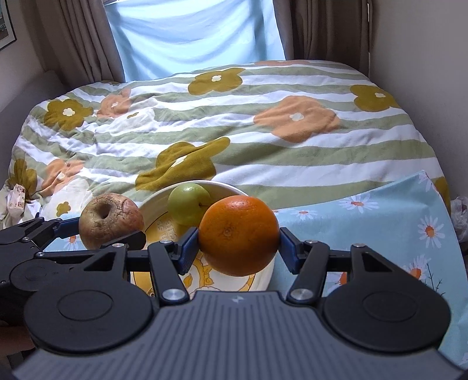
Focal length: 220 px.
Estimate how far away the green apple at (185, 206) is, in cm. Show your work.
Actual size ≈ 5.6 cm
Edge pixels: (175, 222), (200, 185)
Apparent size = √((200 - 175)² + (222 - 185)²) = 45 px
Depth = focal length × actual size / apparent size = 220 × 5.6 / 45 = 27.4 cm
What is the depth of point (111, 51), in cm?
114.7
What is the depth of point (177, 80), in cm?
102.6
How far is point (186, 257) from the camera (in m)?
0.099
